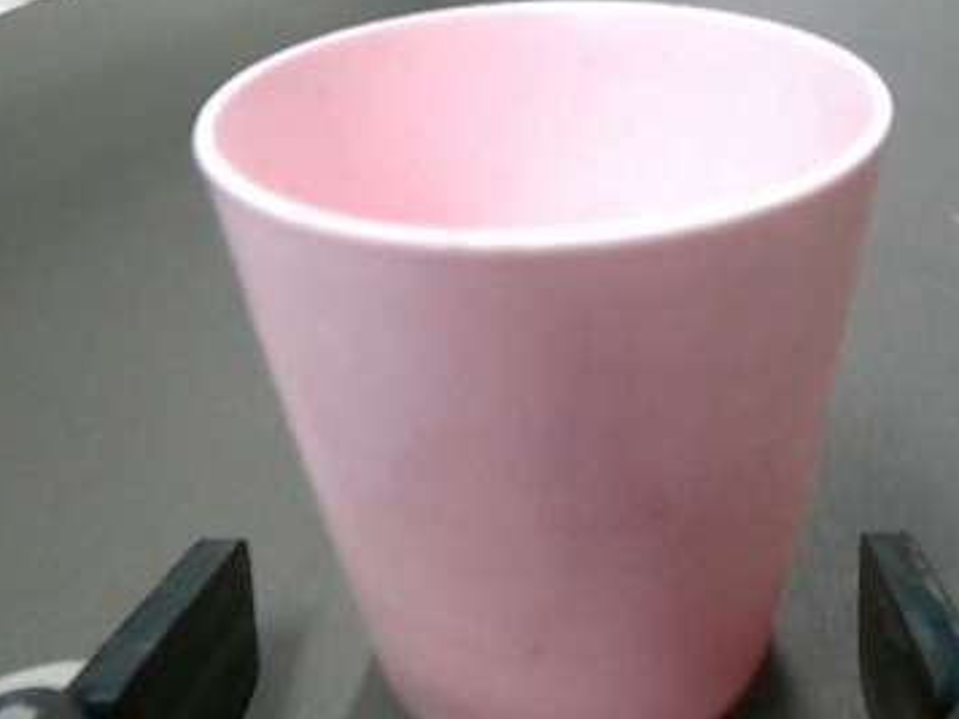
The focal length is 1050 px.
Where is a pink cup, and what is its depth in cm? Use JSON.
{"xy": [545, 241], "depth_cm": 8.4}
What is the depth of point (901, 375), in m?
0.209
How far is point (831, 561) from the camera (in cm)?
16.4
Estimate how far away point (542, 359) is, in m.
0.090
